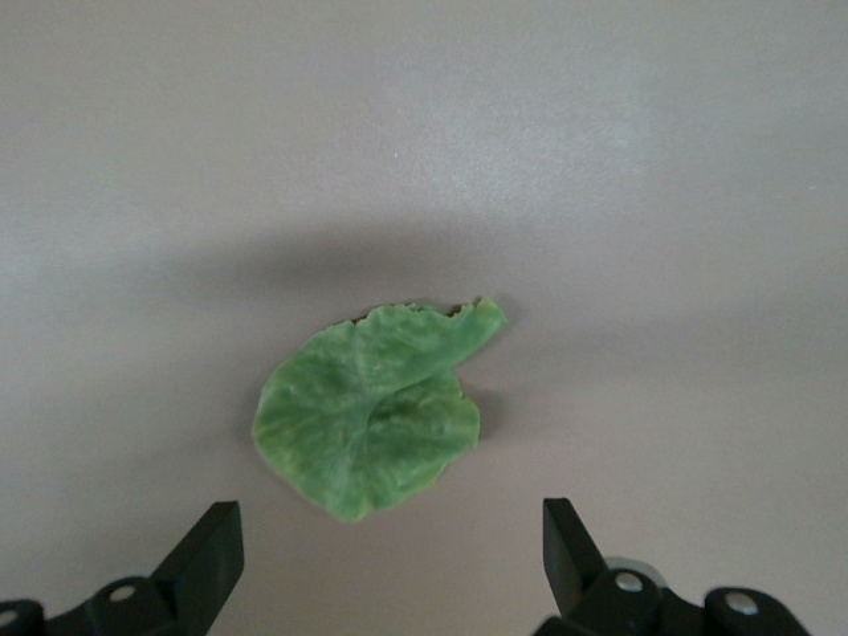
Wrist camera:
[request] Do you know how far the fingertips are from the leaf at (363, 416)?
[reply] Around 4.4 inches.
